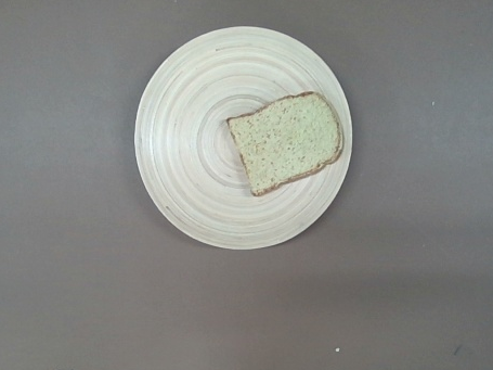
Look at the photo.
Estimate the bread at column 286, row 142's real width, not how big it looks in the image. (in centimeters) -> 14.3 cm
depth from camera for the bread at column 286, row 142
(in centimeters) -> 58.0 cm
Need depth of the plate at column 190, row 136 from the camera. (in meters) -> 0.610 m
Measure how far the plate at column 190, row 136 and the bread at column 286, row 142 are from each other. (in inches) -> 5.5 in
